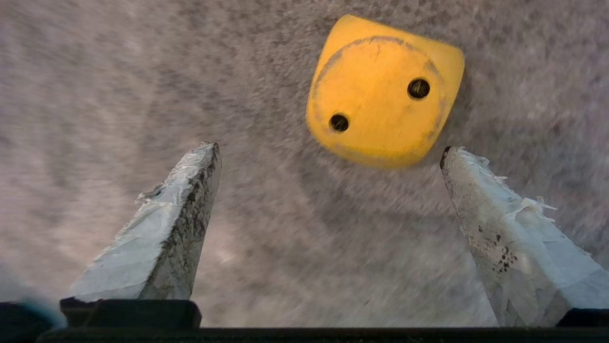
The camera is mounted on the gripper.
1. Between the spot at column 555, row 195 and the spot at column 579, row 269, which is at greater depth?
The spot at column 555, row 195
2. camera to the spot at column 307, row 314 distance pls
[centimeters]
About 23.1cm
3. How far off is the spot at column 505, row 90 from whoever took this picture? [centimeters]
About 14.0cm
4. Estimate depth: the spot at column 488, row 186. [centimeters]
About 9.5cm
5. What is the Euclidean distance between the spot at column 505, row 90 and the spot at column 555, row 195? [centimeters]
About 6.0cm
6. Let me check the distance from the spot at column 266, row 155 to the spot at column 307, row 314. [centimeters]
About 12.7cm
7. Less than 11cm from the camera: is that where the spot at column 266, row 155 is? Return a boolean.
False
